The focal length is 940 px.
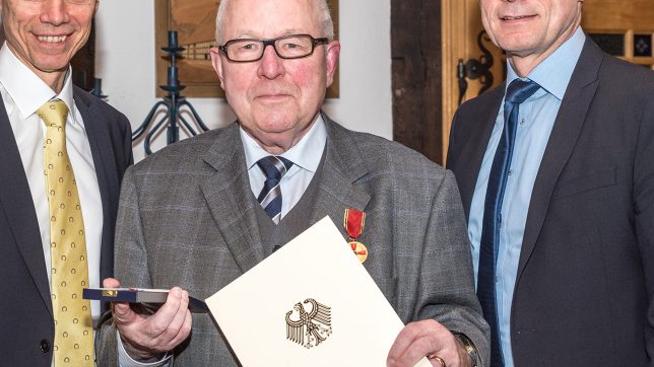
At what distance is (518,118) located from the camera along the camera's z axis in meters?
2.13

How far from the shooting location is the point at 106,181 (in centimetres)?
218

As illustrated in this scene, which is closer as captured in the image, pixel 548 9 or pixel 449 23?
pixel 548 9

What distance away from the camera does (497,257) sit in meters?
2.02

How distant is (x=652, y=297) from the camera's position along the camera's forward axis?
74.0 inches

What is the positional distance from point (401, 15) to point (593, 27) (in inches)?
39.2

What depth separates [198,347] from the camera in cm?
172

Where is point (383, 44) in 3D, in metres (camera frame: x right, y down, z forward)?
(0.26, -0.65, 4.40)

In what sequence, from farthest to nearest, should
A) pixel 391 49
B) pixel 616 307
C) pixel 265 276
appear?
pixel 391 49 > pixel 616 307 > pixel 265 276

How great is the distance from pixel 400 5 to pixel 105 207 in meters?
2.56

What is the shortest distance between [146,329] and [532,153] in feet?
3.11

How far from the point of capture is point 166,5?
13.3 feet

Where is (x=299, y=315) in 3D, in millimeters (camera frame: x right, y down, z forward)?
(-47, 223, 1580)

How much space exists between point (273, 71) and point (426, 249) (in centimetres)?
43

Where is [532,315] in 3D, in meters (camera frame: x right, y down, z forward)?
(0.41, 0.27, 1.92)

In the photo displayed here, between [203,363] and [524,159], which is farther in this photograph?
[524,159]

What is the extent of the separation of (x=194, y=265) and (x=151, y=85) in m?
2.48

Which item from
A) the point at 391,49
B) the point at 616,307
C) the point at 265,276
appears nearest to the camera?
the point at 265,276

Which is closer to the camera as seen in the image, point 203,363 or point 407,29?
point 203,363

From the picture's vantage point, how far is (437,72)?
176 inches

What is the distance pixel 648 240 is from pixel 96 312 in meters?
1.18

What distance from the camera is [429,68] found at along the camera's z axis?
4.45 metres

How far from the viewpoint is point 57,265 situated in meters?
1.99
